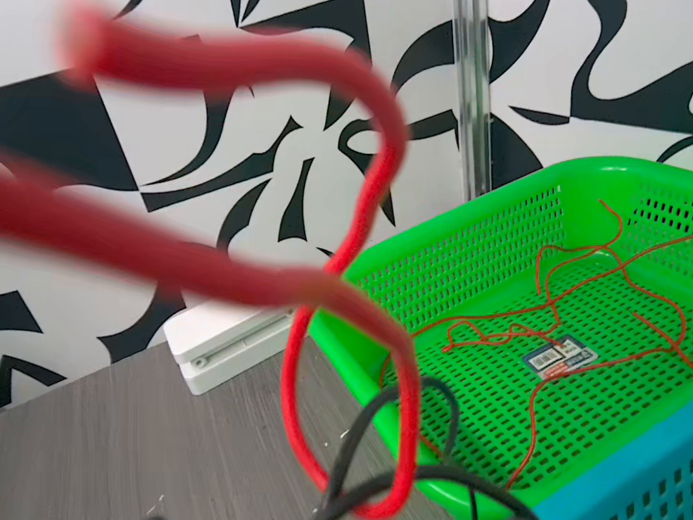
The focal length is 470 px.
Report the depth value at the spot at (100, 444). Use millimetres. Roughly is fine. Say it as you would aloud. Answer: four hundred forty-seven millimetres
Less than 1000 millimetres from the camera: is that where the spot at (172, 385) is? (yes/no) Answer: yes
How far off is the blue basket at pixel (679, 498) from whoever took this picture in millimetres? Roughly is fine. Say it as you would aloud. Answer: two hundred thirty millimetres
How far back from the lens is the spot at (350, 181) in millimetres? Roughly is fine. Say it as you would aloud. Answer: six hundred sixty millimetres
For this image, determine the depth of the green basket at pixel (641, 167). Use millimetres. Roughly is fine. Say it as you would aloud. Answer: four hundred sixty-four millimetres
